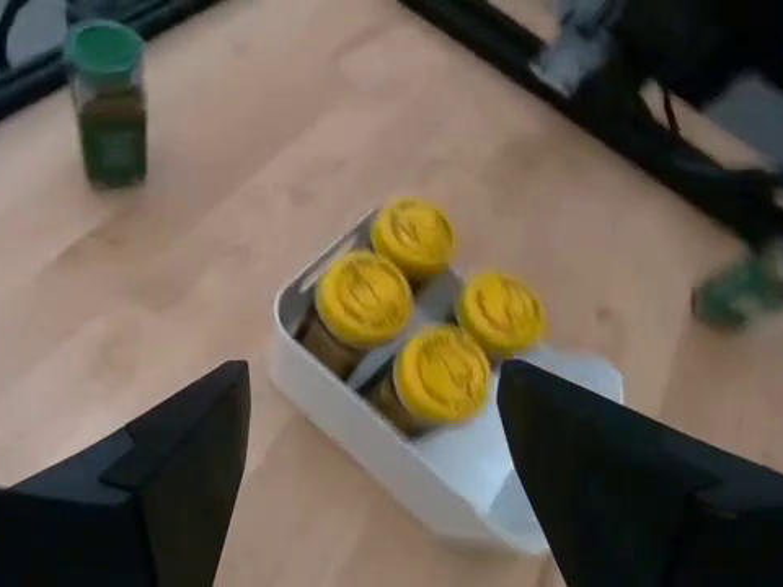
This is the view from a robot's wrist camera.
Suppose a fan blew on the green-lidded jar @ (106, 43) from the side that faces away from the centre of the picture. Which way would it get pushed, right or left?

right

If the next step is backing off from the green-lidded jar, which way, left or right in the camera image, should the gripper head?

right

